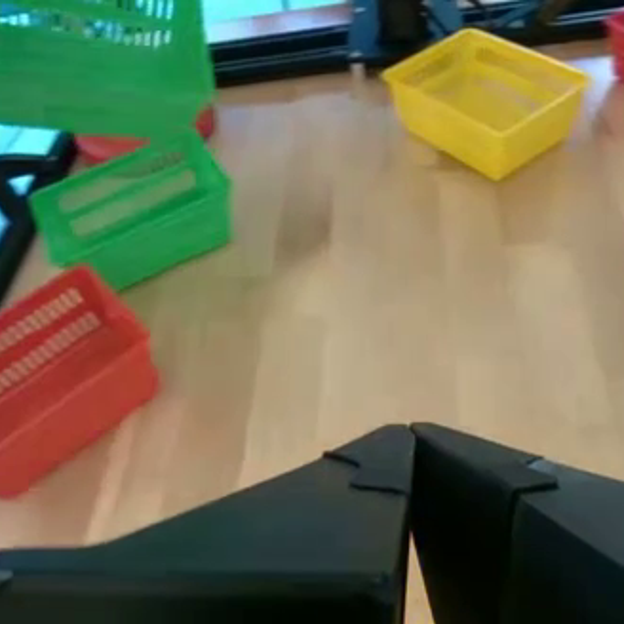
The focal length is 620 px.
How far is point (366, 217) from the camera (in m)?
0.541
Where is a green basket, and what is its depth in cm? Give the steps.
Position in the image: (139, 202)
Endpoints: (47, 253), (226, 177)
Size in pixels = sqrt((226 - 47)^2 + (253 - 177)^2) = 194 px
Real size ≈ 16.4 cm
Distance = focal length * real size / size in pixels = 620 * 16.4 / 194 = 52.4 cm
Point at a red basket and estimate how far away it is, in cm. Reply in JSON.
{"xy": [37, 381], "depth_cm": 47.1}
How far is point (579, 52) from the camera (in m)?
0.666
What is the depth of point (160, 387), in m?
0.454
